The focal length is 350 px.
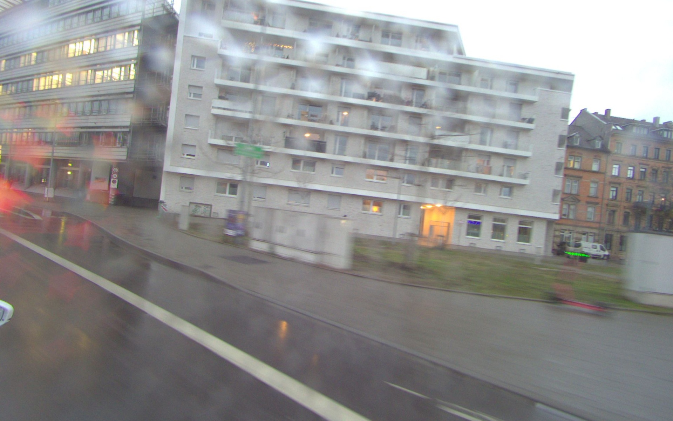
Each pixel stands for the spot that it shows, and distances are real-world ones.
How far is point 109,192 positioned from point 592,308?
4579cm

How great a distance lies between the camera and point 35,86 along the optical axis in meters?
42.7

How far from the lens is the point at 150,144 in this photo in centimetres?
3671

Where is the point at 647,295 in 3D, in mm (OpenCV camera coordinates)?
(8015, 1893, 8965)

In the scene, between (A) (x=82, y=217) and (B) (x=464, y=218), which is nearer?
(A) (x=82, y=217)

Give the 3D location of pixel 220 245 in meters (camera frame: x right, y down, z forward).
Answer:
(-4.08, 0.84, 11.99)

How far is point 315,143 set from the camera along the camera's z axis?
33578mm

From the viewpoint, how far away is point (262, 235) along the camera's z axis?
37.1 feet

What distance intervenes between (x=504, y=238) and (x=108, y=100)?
43.8m

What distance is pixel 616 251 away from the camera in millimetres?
53050

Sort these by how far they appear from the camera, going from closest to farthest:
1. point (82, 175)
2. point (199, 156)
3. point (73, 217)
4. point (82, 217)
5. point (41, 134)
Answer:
1. point (82, 217)
2. point (73, 217)
3. point (199, 156)
4. point (82, 175)
5. point (41, 134)

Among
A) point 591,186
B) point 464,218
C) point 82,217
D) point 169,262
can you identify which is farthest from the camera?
point 591,186

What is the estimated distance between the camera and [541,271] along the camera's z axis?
636 inches

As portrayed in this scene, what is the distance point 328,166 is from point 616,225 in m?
47.6

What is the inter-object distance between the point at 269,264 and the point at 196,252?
2.30 meters

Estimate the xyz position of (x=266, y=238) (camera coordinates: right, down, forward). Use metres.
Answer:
(-2.30, 0.56, 11.14)

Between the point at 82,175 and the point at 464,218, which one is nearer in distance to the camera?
the point at 464,218

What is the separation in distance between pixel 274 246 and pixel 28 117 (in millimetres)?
50069

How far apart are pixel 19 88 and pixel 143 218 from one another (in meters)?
36.2

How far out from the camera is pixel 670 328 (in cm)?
680

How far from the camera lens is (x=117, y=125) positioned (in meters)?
35.1

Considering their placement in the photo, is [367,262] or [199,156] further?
[199,156]

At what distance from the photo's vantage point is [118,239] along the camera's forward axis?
11.5m
